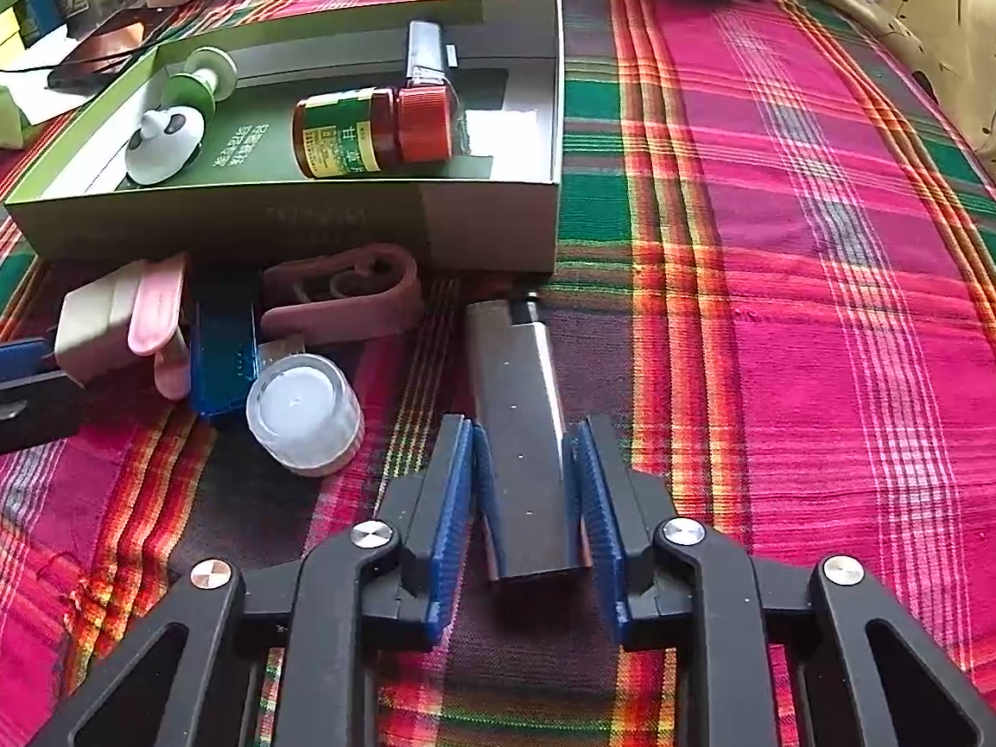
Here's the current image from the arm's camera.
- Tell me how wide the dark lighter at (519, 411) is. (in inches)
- 0.7 inches
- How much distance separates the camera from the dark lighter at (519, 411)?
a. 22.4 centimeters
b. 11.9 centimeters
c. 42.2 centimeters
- b
